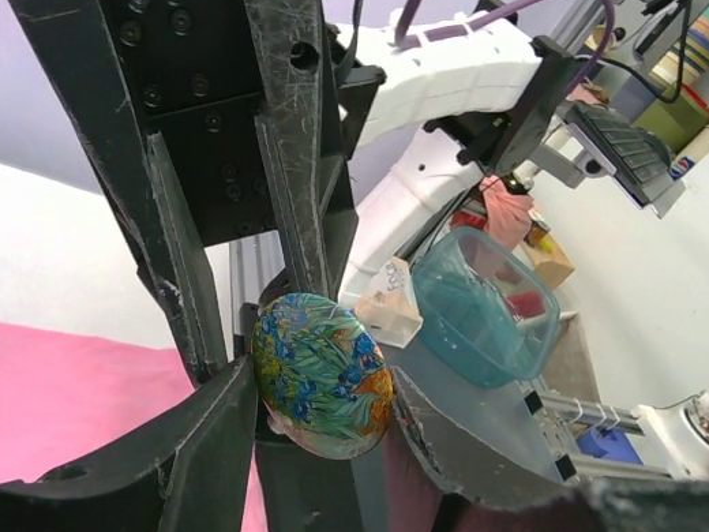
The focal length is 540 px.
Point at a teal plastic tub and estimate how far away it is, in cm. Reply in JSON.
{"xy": [491, 315], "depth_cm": 99.0}
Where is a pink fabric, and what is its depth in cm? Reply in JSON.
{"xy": [6, 403], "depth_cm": 46.2}
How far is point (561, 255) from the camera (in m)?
2.42
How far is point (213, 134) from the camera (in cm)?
17.1
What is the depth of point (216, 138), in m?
0.17
